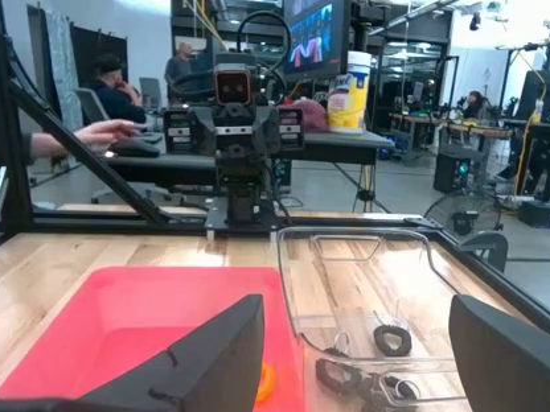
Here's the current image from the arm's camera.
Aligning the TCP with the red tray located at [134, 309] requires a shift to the left.
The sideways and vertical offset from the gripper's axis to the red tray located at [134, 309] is 20 centimetres left and 17 centimetres down.
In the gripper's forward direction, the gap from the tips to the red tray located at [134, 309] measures 29 centimetres.
